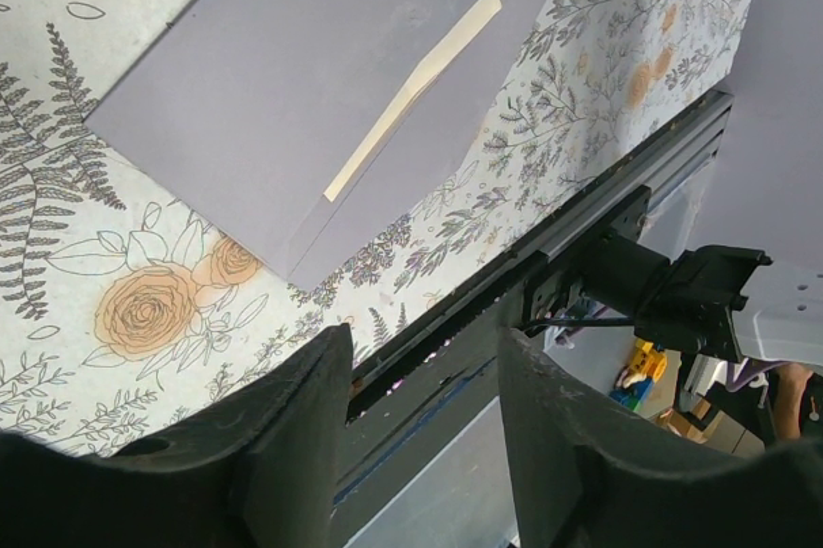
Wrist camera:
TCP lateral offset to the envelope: left 2.3 inches
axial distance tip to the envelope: 4.3 inches
